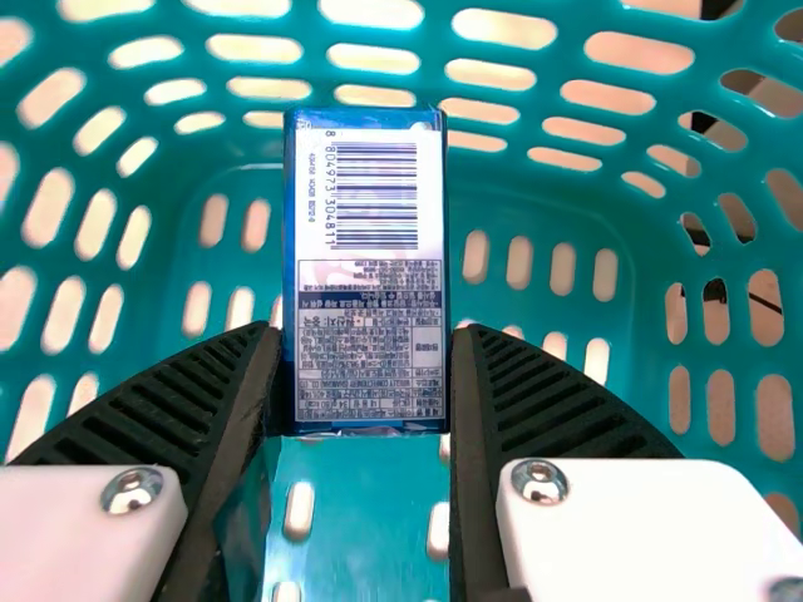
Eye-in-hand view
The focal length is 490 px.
Let me know whether the white barcode label at (366, 251) exceeds 2 inches in width. Yes or no?
No
Need to know how long the white barcode label at (366, 251) is before moving on.
2.7 inches
